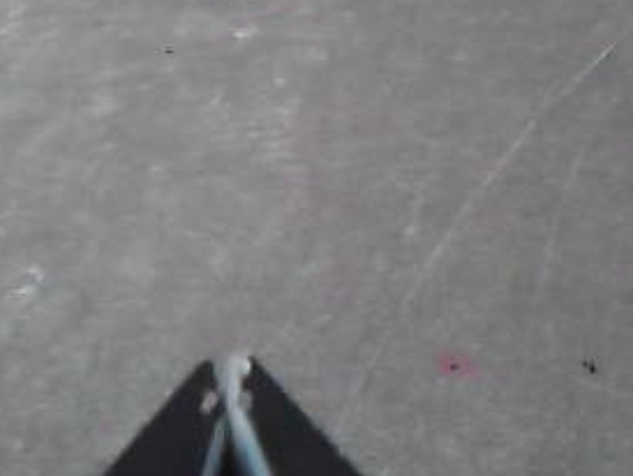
From the viewpoint of this photo, the spot at x=553, y=398 is 29 cm away.
Of the spot at x=576, y=158 and the spot at x=8, y=384, the more remote from the camera is the spot at x=576, y=158.
In this image, the depth of the spot at x=331, y=306 is roughly 34 cm.
The spot at x=222, y=225 appears at a camera distance of 38 cm.
Judging by eye, the spot at x=497, y=296 is 33 cm from the camera.
The straight-line distance between the spot at x=553, y=398 and the spot at x=497, y=296 is 5 cm.
In this image, the depth of the spot at x=313, y=188 is roughly 39 cm.
